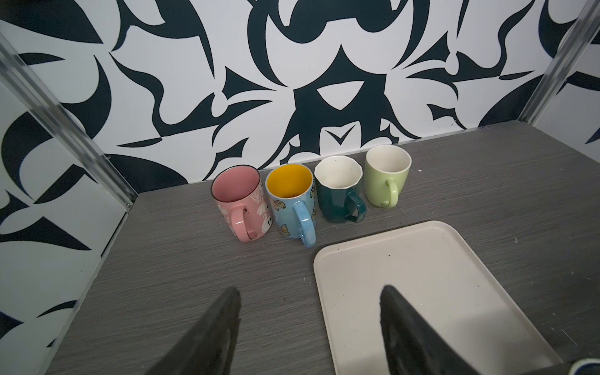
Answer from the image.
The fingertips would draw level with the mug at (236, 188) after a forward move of 29.6 centimetres.
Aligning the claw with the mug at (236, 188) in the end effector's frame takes 13.4 centimetres left and 10.8 centimetres down.
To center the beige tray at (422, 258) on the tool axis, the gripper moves 20.3 centimetres right and 19.2 centimetres down.
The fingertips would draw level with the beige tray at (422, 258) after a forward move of 20.6 centimetres.
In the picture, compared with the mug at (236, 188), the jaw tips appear lower.
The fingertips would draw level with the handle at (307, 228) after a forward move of 19.9 centimetres.
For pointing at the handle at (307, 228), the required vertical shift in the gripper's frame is down.
